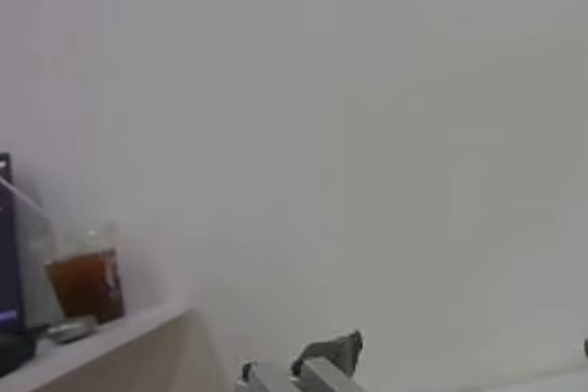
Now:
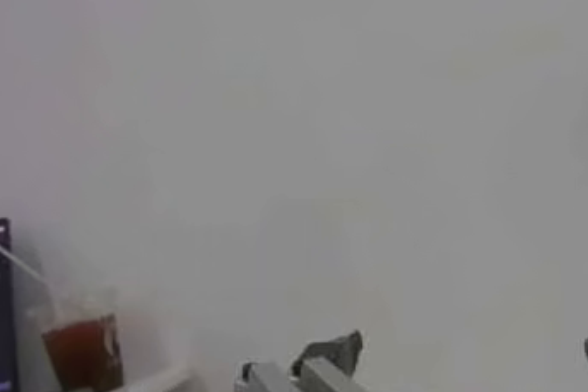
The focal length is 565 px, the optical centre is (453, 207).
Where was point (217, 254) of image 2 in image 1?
[214, 192]
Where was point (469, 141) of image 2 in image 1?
[461, 86]
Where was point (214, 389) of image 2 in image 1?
[211, 322]
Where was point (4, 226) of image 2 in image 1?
[5, 161]
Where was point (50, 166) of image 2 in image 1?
[49, 103]
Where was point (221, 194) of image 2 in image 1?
[217, 134]
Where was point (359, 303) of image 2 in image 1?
[352, 243]
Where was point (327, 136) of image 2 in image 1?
[322, 78]
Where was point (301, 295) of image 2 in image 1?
[296, 234]
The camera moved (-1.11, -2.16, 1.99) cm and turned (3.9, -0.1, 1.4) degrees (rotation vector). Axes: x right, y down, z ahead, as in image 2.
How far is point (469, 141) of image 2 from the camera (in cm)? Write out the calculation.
In image 1: (461, 86)
Lens distortion: small
Corrected for the turn = (461, 86) rotated by (-3.9, 0.1, -1.4) degrees = (459, 126)
Shift in y = 126 - 141 = -15 px
Pixels from centre = 126 - 207 = -81 px
Depth = (focal length × move down - pixels from centre × move ahead) / shift = (565 × (-2.16) - (-81) × 1.99) / (-15) = (-1220.4 - (-161.19)) / (-15) = -1059.21 / (-15) = 70.6 cm
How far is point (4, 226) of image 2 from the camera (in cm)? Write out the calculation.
In image 1: (5, 161)
Lens distortion: too large to triangulate
Depth ≈ 73.4 cm
